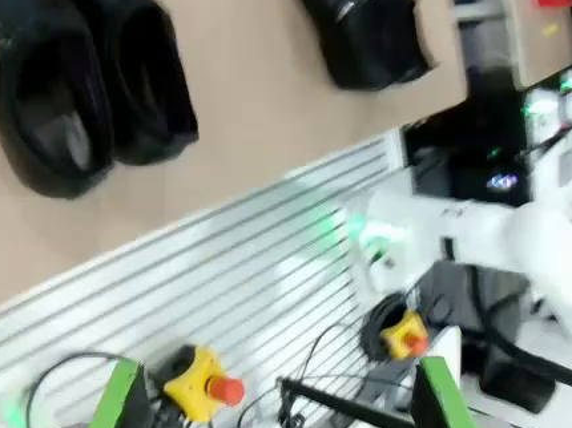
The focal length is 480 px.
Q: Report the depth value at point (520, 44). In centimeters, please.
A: Estimated at 149.6 centimeters.
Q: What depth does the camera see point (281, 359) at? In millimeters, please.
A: About 785 millimeters.
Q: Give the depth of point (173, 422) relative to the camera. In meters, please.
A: Somewhere near 0.606 meters.
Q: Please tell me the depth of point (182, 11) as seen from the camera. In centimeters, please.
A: The depth is 44.8 centimeters.
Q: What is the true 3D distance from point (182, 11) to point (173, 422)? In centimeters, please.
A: Around 51.5 centimeters.
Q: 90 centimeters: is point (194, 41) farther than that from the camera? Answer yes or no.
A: No
